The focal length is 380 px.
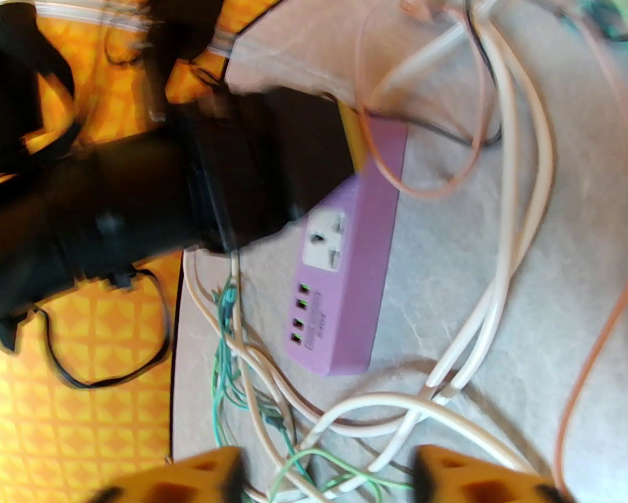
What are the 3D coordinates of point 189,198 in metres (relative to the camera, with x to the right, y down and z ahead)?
(-0.048, -0.021, 0.141)

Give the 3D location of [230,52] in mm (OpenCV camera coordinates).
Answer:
(-139, -330, 552)

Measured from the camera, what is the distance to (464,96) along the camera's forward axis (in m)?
0.187

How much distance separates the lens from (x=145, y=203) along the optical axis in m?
0.131

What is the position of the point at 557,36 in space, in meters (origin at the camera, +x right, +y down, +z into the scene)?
(0.123, -0.111, 0.137)

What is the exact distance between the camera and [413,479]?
0.273ft

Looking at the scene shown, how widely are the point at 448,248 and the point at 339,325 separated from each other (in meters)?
0.073

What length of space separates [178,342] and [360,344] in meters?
0.389

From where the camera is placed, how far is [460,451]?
0.160 m

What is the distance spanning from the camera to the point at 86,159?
12.5 centimetres

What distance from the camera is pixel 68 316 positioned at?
0.477 m

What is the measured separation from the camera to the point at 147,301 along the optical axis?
55.3 cm

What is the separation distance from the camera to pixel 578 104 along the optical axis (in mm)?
131

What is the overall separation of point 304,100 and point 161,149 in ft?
0.204

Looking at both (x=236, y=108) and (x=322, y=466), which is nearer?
(x=236, y=108)

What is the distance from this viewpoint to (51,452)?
45.3 cm

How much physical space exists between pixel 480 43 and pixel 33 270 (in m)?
0.238

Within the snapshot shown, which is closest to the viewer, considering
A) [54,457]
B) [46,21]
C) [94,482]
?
[46,21]

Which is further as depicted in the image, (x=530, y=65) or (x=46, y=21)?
(x=46, y=21)

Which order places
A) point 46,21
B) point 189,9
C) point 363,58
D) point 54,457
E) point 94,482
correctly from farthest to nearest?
1. point 94,482
2. point 54,457
3. point 46,21
4. point 363,58
5. point 189,9

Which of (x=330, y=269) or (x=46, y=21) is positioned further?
(x=46, y=21)

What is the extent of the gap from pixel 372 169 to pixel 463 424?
14.4 centimetres

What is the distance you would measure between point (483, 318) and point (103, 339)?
549 mm
